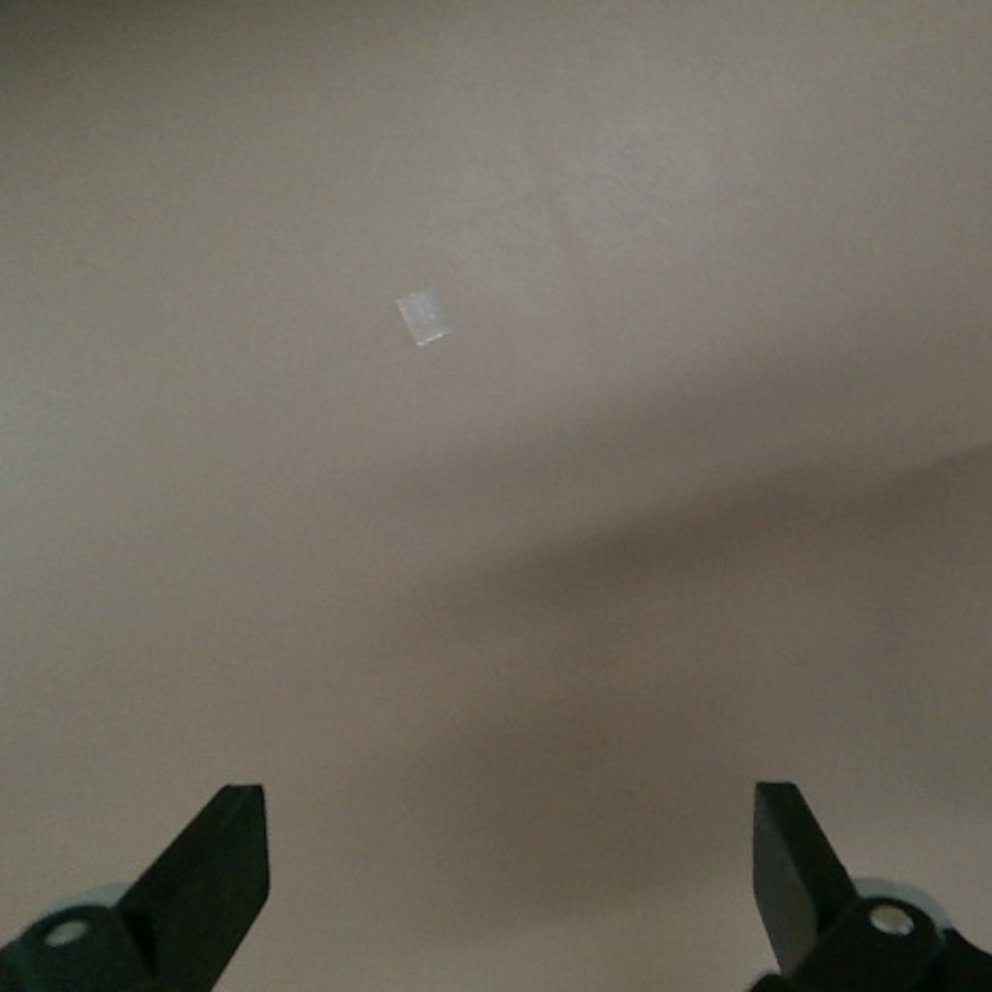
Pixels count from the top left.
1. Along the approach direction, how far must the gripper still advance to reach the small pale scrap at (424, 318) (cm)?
33.5
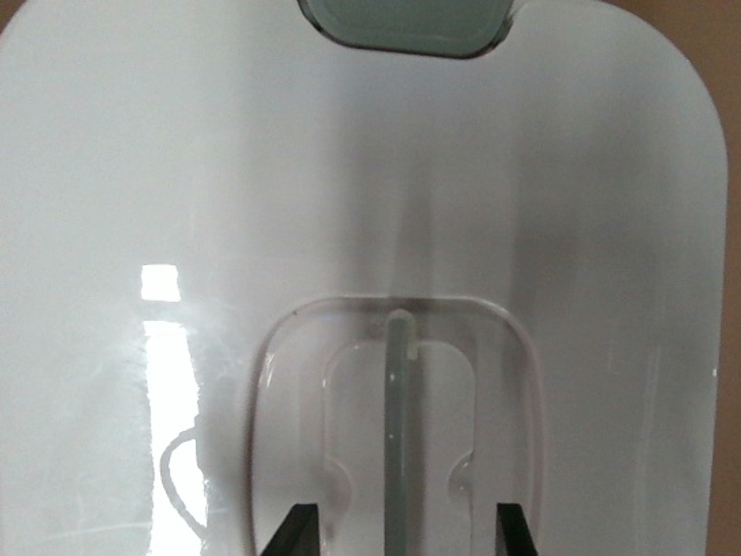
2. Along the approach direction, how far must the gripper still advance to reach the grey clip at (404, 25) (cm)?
2.6
